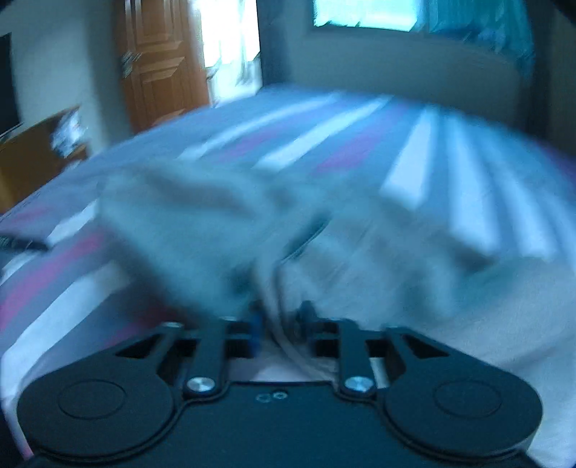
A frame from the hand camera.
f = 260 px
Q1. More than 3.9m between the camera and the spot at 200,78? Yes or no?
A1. no

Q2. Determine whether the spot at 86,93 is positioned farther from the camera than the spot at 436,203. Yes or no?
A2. yes

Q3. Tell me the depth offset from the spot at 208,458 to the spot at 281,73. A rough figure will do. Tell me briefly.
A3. By about 1.6m.

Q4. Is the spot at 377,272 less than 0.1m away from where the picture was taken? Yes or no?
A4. no

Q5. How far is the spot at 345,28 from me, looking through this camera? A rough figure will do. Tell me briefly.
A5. Around 1.3m.

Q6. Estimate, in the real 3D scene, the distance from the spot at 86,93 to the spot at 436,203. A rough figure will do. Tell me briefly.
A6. Best guess: 2.1m.

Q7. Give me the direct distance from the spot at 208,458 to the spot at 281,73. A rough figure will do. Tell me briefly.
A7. It comes to 2.0m.

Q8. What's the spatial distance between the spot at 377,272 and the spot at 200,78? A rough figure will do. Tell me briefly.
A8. Close to 2.5m.

